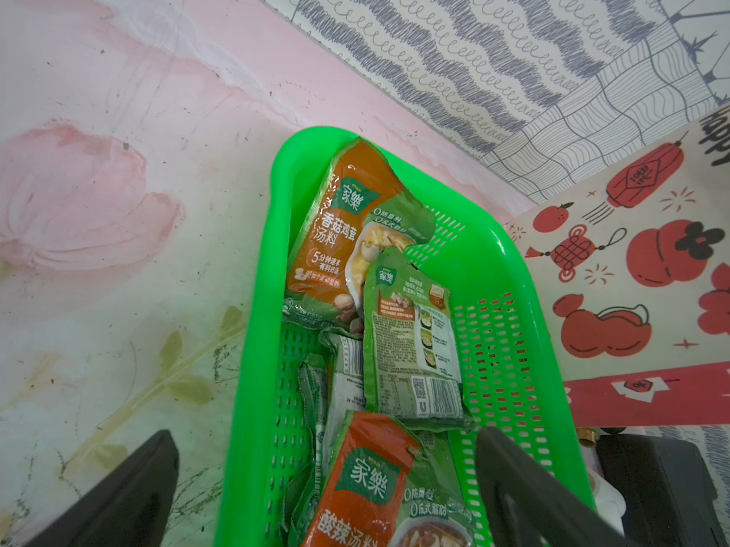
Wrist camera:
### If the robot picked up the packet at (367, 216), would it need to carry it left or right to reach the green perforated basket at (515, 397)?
right

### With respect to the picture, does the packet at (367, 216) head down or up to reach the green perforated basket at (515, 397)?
down

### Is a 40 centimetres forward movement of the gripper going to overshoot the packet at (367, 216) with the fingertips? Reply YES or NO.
YES

